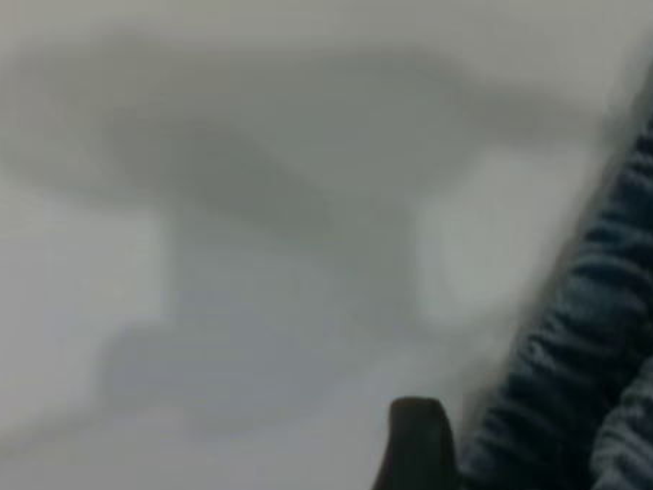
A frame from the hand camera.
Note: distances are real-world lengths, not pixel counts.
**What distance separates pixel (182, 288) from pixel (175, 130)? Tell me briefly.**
Around 3.0 cm.

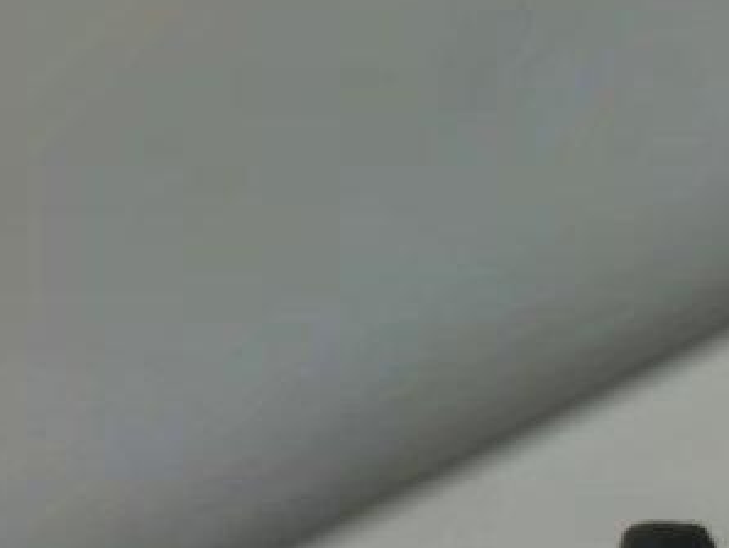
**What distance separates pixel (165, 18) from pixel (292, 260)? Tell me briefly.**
Around 15.9 cm.

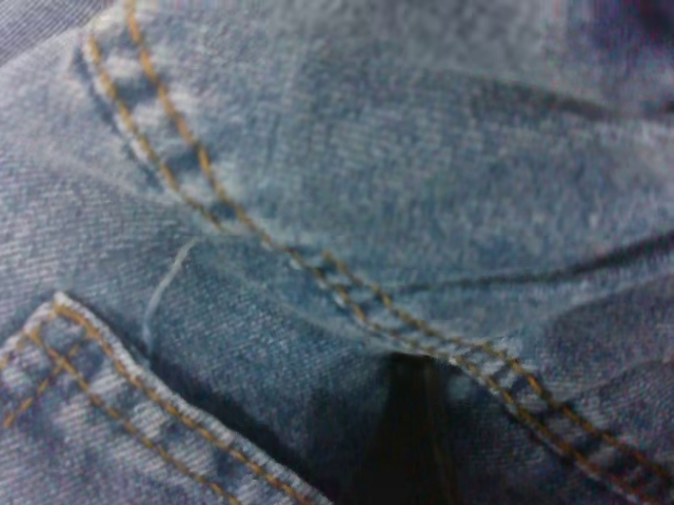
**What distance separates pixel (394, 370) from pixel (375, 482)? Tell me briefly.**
Around 1.6 cm.

